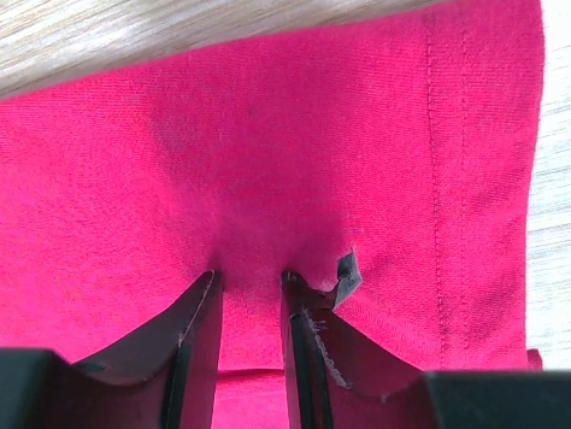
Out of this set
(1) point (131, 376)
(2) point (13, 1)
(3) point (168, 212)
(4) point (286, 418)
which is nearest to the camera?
(1) point (131, 376)

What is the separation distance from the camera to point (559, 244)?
13.7 centimetres

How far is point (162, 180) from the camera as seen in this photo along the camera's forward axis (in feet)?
0.428

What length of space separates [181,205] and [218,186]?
1.3 cm

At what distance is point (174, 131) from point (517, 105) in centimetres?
8.4

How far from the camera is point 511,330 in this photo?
150 millimetres

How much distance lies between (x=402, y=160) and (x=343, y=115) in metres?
0.020

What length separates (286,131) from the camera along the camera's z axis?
0.121m

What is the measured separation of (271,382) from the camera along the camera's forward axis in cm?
17.2

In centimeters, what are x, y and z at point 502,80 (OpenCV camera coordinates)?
(4.9, -3.1, 11.1)

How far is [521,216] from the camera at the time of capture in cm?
13.0

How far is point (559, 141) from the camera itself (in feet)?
0.396

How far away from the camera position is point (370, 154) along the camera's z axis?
4.84 inches

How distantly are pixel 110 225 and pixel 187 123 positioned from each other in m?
0.043

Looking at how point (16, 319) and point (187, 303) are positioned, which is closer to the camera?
point (187, 303)

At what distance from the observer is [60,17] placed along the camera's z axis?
0.365 feet

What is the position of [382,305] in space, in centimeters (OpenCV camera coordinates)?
(3.0, 2.8, 14.7)

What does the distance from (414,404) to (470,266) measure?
0.111m

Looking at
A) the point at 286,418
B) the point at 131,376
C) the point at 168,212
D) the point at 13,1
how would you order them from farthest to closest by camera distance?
the point at 286,418 > the point at 168,212 > the point at 13,1 > the point at 131,376

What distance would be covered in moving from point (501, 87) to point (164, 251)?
10.1cm

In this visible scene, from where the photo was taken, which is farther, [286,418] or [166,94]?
[286,418]

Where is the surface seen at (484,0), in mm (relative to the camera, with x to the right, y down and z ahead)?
(42, -45, 103)

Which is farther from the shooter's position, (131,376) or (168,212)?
(168,212)
